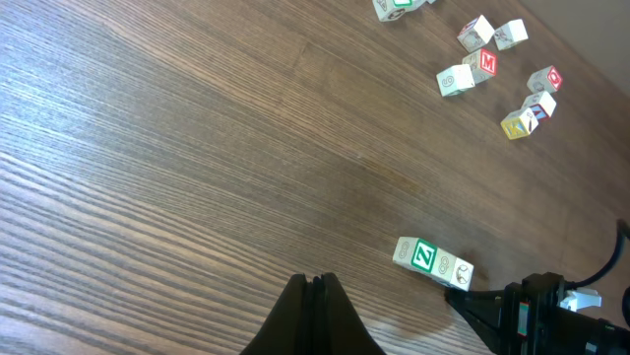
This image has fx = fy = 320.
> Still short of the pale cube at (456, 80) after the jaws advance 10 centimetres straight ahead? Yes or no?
yes
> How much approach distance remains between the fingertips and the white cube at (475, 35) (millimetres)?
Around 390 millimetres to go.
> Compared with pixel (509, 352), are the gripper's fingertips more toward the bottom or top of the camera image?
The gripper's fingertips are nearer the top of the camera image than pixel (509, 352).
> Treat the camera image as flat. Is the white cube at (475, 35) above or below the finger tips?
The white cube at (475, 35) appears above the finger tips in the camera image.
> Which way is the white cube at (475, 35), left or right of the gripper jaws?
From what I can see, right.
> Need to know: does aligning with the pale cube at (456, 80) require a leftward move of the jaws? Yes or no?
no
